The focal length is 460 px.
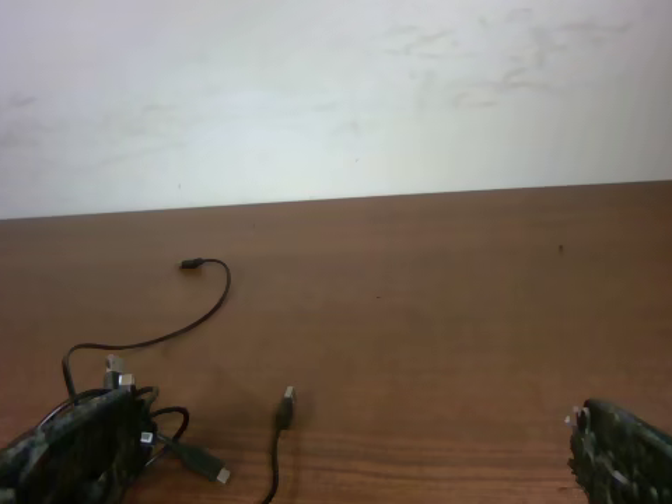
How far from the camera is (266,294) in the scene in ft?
1.51

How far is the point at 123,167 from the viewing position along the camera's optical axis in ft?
2.23

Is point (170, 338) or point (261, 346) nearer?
point (261, 346)

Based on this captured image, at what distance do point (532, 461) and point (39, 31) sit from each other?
28.49 inches

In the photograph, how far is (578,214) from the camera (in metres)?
0.51

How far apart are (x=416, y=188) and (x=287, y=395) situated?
0.37 meters

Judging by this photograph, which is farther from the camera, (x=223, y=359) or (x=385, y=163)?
(x=385, y=163)

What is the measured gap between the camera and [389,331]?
1.261ft

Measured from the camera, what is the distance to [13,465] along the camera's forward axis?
0.07 metres

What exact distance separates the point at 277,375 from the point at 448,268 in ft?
0.67

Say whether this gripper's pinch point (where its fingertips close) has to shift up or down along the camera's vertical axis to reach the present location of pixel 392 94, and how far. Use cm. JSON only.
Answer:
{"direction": "up", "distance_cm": 23.1}

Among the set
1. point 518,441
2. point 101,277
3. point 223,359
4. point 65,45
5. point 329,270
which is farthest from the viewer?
point 65,45

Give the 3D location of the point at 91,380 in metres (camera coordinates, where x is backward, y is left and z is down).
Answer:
(-0.386, 0.202, 0.106)

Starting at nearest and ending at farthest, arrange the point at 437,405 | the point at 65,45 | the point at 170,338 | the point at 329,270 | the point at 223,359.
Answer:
the point at 437,405 → the point at 223,359 → the point at 170,338 → the point at 329,270 → the point at 65,45

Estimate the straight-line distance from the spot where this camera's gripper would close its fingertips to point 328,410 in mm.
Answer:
239

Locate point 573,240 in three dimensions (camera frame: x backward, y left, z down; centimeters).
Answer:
(-46.7, -25.2, -1.3)

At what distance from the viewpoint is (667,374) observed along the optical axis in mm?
300

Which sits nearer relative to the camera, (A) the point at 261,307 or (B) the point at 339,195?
(A) the point at 261,307

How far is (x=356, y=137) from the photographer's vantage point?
0.60m

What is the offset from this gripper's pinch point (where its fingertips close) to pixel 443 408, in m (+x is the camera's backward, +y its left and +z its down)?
(-0.211, -0.068, 0.072)

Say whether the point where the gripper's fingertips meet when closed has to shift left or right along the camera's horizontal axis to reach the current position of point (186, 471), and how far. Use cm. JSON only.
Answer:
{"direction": "left", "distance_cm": 10.0}

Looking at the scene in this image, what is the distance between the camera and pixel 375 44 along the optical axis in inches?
21.14

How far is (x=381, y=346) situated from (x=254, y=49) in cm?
40.4

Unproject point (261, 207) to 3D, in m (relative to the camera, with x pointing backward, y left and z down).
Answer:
(-0.655, 0.106, -0.063)

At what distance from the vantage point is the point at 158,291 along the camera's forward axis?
49.4 cm

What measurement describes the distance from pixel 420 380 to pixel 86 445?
0.919 ft

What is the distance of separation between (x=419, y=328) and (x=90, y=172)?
0.56m
